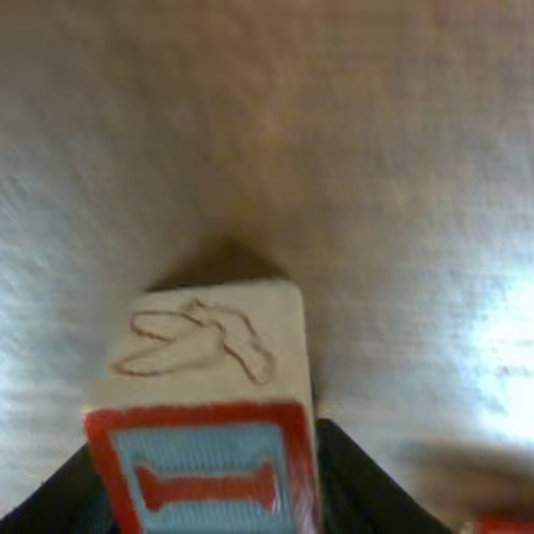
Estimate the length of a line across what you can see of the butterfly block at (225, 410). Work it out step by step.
Physical span ≈ 3.0 cm
Endpoints: (83, 421), (310, 404)
Span in pixels = √((310 - 83)² + (421 - 404)²) = 228 px
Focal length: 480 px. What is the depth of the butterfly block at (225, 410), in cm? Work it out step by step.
Distance from the camera = focal length · physical span / span in pixels = 480 · 3.0 / 228 = 6.3 cm
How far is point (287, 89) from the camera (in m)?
0.072
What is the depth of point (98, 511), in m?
0.069
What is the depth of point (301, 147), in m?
0.076
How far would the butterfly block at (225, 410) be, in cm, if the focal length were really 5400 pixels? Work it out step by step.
Distance from the camera = focal length · physical span / span in pixels = 5400 · 3.0 / 228 = 71.1 cm
